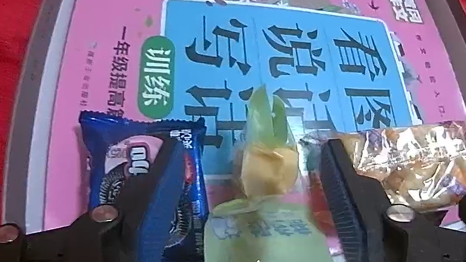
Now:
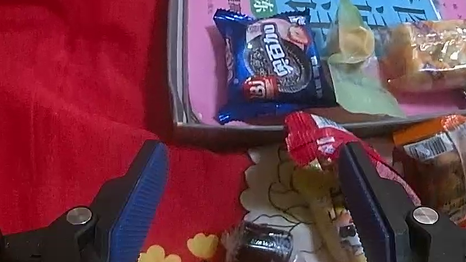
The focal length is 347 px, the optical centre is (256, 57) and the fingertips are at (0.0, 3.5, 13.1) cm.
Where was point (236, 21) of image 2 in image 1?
[104, 130]
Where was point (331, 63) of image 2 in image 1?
[216, 216]
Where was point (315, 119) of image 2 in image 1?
out of view
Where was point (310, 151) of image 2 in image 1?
out of view
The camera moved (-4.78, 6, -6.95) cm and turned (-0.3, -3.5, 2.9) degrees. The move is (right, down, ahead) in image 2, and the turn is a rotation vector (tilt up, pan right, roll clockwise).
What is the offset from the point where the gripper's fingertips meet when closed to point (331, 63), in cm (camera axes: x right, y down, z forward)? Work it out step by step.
In image 1: (216, 216)
Lens distortion: significant, but it mostly cancels in the depth
Without the rotation = (216, 216) rotated by (0.3, 3.5, -2.9) degrees = (245, 214)
Disparity in y = 214 − 63 = 151 px
Pixels from centre = 214 − 57 = 157 px
Depth = (focal length × move down − pixels from centre × move ahead) / disparity = (347 × 6 − 157 × (-6.95)) / 151 = (2082 − (-1091.15)) / 151 = 3173.15 / 151 = 21.0 cm
Right of the camera = (x − centre x) × depth / focal length = (331 − 256) × 21.0 / 347 = 4.5 cm
Down from the camera = (y − centre y) × depth / focal length = (63 − 57) × 21.0 / 347 = 0.4 cm
From the fingertips = (right, down, depth) − fingertips = (4.5, 0.4, 21.0) − (0.0, 3.5, 13.1) = (4.5, -3.1, 7.9) cm
Would closing now pinch that exact spot? no
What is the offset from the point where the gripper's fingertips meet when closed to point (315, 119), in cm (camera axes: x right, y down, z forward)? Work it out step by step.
In image 1: out of view, so can't triangulate
Depth ≈ 17.0 cm
Right of the camera = (x − centre x) × depth / focal length = (315 − 256) × 17.0 / 347 = 2.9 cm
Down from the camera = (y − centre y) × depth / focal length = (119 − 57) × 17.0 / 347 = 3.0 cm
From the fingertips = (right, down, depth) − fingertips = (2.9, 3.0, 17.0) − (0.0, 3.5, 13.1) = (2.9, -0.5, 3.9) cm
Would closing now pinch that exact spot? no
